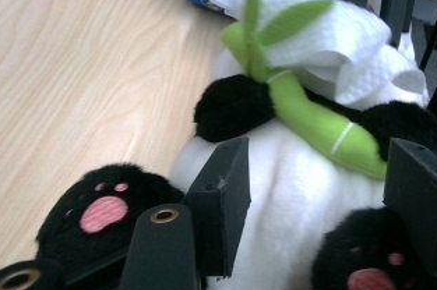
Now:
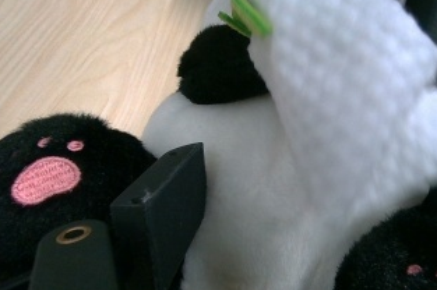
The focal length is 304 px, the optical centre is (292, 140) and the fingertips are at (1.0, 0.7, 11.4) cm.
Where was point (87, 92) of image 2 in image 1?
[114, 128]
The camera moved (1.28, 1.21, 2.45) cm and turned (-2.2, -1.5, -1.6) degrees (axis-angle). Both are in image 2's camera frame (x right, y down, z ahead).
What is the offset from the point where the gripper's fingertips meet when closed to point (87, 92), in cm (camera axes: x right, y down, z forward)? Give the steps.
Match in image 1: (114, 128)
Lens distortion: small
Corrected for the turn = (114, 128) rotated by (2.2, 1.5, 1.6) degrees = (125, 112)
Parallax in x = 125 - 87 = 38 px
Pixels from centre = 125 - 292 = -167 px
Depth = (focal length · move right - pixels from centre · move ahead) / parallax = (304 · 1.28 - (-167) · 2.45) / 38 = (389.12 - (-409.15)) / 38 = 798.27 / 38 = 21.0 cm
Right of the camera ≈ -14.3 cm
Down from the camera ≈ -3.4 cm
Offset = (right, down, depth) - fingertips = (-14.3, -3.4, 21.0) - (1.0, 0.7, 11.4) = (-15.3, -4.1, 9.6) cm
Is that point where the fingertips would close? no
